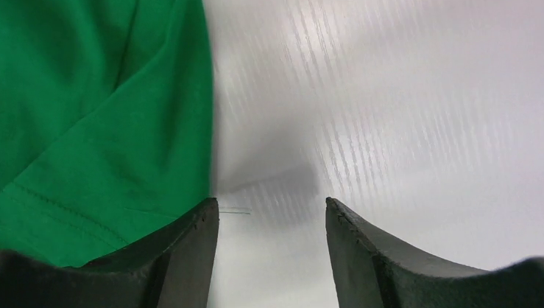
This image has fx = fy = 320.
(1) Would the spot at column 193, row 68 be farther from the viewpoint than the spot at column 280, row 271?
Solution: Nope
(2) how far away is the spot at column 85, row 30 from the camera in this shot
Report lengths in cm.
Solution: Approximately 13.1 centimeters
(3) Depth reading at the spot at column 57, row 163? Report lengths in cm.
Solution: Approximately 14.7 centimeters
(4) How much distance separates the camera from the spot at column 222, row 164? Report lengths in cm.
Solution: Approximately 15.8 centimeters
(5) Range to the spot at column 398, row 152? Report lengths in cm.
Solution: Approximately 16.2 centimeters
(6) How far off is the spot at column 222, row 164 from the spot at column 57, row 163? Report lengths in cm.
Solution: Approximately 7.5 centimeters
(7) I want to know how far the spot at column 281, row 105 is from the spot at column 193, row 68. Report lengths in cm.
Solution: Approximately 4.3 centimeters
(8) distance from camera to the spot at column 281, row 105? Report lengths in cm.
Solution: Approximately 15.1 centimeters
